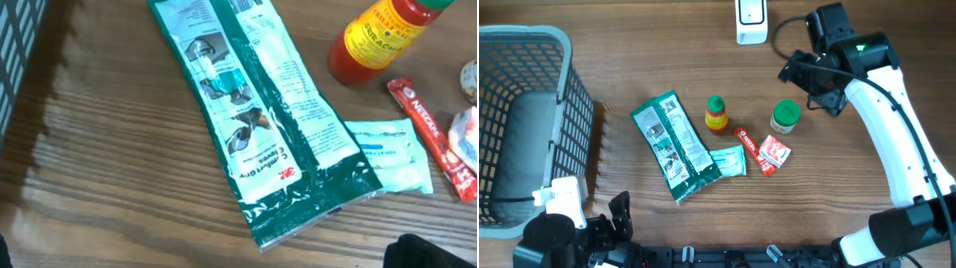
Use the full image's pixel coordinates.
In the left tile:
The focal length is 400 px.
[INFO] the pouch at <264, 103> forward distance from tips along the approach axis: 30 centimeters.
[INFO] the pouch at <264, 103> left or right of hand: Right.
